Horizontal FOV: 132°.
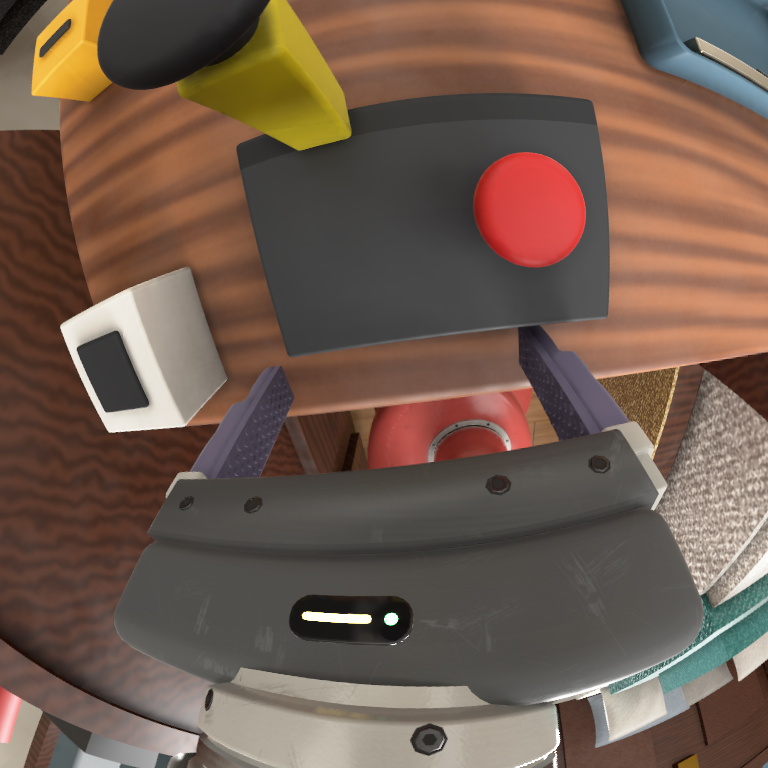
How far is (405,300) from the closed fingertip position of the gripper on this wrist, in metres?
0.050

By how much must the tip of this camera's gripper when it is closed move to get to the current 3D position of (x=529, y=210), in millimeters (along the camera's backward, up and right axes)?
(90, 29, 25)

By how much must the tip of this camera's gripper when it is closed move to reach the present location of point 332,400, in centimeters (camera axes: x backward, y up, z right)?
(-3.2, -1.9, -3.6)

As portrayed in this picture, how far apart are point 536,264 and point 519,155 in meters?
0.026

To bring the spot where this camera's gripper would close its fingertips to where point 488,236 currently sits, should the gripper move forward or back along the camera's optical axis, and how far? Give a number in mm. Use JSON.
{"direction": "back", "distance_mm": 85}

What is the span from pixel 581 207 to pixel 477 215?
0.083 ft

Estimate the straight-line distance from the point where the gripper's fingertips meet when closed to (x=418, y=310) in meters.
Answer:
0.048

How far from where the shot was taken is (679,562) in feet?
0.104

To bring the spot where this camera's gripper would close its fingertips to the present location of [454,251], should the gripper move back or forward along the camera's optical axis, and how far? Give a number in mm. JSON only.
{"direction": "back", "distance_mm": 56}

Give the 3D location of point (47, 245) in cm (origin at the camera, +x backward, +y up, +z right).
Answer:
(-16.2, 11.8, -28.7)

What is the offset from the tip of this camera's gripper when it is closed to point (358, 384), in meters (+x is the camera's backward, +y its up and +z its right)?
(-0.026, -0.010, -0.021)

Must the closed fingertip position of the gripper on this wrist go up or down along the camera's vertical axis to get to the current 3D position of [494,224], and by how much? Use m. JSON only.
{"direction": "up", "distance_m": 0.025}

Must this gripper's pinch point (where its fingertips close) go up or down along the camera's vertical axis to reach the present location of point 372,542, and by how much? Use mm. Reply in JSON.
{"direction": "down", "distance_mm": 37}

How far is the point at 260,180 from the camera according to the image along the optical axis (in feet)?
0.289

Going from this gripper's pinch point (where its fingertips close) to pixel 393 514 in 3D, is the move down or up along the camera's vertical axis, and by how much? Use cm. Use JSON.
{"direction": "down", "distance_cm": 3.3}

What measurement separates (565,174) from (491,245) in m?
0.025

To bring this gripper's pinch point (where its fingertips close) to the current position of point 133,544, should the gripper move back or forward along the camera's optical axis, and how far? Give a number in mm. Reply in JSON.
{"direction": "forward", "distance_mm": 81}

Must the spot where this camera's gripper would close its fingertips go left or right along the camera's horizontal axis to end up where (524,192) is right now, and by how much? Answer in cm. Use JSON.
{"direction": "right", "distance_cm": 2.4}

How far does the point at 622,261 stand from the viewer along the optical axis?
5.26 inches

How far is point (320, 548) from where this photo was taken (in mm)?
53
